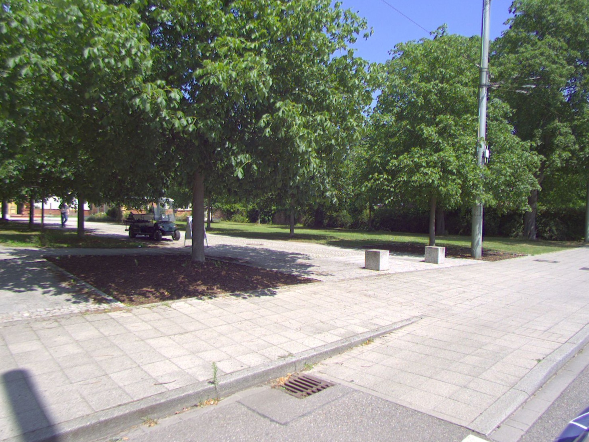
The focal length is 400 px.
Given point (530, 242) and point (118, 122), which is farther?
point (530, 242)

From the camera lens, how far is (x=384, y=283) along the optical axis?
8.43 m

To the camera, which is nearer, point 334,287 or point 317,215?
point 334,287

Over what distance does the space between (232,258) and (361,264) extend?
3.60 m

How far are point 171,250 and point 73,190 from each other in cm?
507

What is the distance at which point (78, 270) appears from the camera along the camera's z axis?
7846mm

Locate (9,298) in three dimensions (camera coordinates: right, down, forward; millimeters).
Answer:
(-3995, 1049, 5264)

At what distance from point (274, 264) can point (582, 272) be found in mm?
8799

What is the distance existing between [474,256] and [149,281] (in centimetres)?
1265

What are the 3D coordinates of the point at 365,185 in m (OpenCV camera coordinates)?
(3.35, -1.63, 19.39)

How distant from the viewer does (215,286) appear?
23.5 feet

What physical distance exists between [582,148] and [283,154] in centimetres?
2575

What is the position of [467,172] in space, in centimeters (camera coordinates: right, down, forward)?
(629, -168, 1514)

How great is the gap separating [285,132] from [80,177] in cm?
457

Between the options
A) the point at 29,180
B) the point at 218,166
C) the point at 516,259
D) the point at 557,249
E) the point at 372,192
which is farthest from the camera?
the point at 557,249

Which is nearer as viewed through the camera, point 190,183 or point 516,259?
point 190,183

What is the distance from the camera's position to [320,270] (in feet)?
31.6

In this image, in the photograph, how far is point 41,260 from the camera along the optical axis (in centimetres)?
832

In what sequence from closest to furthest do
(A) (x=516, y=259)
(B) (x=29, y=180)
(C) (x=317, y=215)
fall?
(B) (x=29, y=180)
(A) (x=516, y=259)
(C) (x=317, y=215)

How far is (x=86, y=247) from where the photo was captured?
11578 mm

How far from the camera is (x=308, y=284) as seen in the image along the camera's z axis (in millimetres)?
7769

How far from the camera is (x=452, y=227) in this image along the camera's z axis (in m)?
34.0

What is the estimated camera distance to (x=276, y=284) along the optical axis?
25.5 feet
